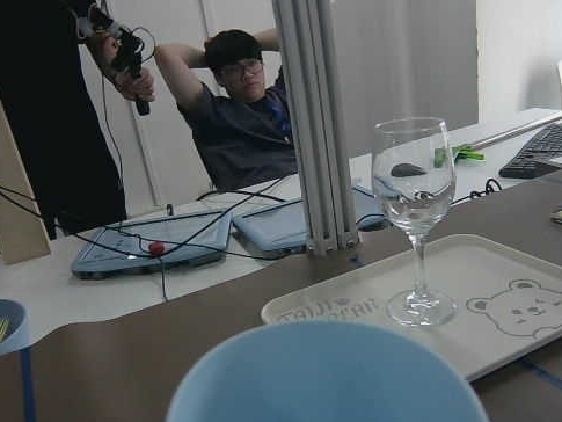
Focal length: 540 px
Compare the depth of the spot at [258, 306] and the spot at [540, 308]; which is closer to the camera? the spot at [540, 308]
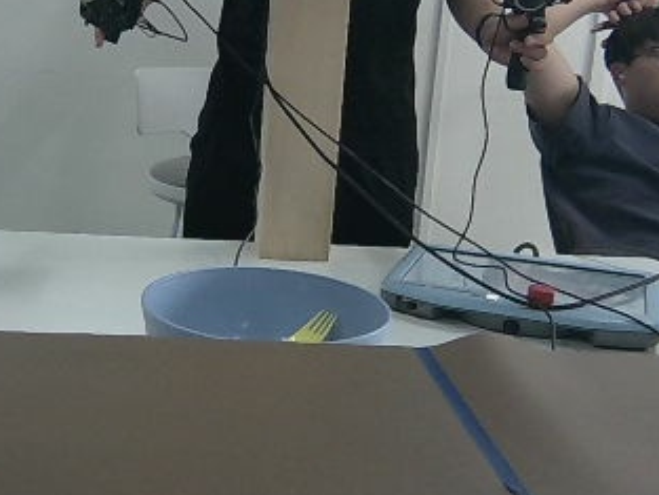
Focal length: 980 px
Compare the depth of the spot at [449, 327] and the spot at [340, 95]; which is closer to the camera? the spot at [449, 327]
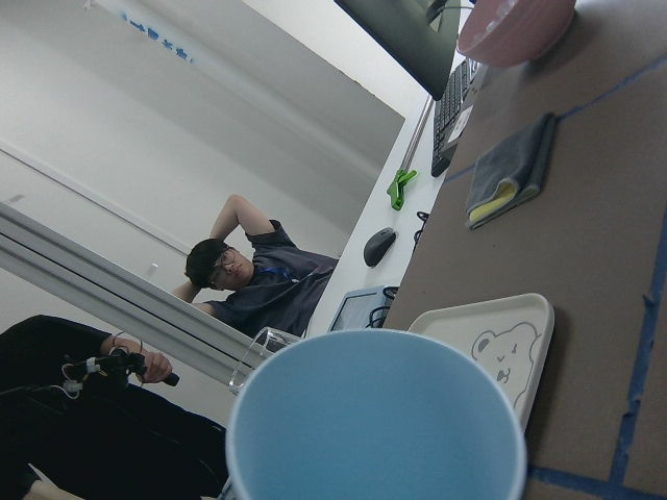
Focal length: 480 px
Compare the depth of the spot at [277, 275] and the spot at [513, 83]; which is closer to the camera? the spot at [513, 83]
